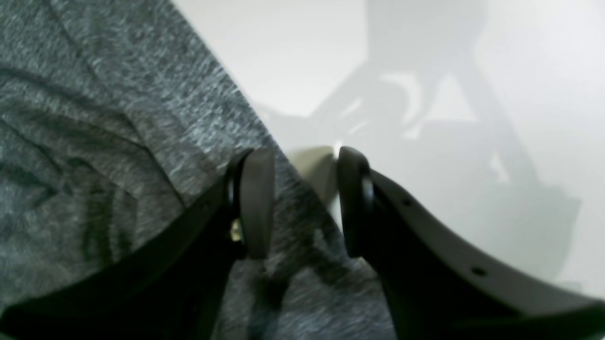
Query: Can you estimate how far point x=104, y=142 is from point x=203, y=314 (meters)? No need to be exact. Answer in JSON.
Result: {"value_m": 0.09}
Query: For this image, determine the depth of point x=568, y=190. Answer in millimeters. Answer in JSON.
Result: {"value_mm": 108}
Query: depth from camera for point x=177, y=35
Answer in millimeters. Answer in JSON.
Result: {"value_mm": 109}
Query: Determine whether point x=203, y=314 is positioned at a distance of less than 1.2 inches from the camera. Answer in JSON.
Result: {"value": false}
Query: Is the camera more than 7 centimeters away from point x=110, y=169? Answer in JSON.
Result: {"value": true}
